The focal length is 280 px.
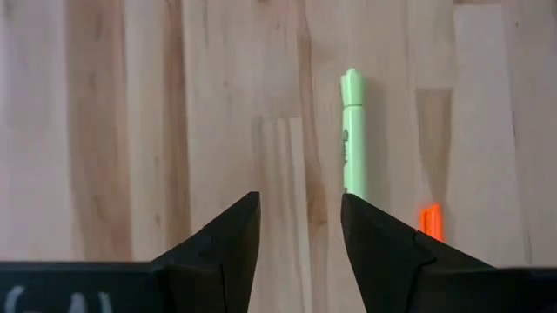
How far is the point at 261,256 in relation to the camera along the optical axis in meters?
0.215

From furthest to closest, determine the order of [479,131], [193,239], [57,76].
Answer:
[479,131] > [57,76] > [193,239]

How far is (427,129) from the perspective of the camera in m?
0.228

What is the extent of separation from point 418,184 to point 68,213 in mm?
269

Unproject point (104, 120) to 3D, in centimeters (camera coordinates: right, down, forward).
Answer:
(-13.2, -2.9, 21.1)

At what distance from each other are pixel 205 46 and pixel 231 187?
11.1 cm

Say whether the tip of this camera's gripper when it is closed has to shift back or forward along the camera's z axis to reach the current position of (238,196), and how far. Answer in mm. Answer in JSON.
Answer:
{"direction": "forward", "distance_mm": 106}

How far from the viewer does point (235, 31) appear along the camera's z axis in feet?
0.722

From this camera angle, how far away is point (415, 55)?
229 mm

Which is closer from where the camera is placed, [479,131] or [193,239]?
[193,239]

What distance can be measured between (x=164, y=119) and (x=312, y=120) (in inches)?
4.47

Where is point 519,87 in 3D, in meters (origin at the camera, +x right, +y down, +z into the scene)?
(0.201, -0.061, 0.235)

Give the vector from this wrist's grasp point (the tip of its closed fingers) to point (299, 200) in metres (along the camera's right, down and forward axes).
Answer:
(0.005, 0.013, 0.109)

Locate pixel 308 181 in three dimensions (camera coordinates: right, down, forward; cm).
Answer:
(2.2, 1.7, 22.0)

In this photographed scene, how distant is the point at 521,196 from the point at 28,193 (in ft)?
1.268

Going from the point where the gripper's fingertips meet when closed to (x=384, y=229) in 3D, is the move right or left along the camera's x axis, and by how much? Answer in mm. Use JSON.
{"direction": "right", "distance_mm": 18}

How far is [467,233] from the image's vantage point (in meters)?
0.227

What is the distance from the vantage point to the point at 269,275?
21.5cm

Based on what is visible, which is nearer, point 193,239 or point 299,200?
point 193,239

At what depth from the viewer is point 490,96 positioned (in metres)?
0.233

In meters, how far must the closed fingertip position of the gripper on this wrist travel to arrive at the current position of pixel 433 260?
0.055

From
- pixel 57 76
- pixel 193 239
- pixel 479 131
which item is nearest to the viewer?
pixel 193 239

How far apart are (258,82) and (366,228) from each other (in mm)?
164

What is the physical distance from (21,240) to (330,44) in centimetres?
27.5

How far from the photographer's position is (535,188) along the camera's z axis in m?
0.232

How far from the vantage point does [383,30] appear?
0.749 feet
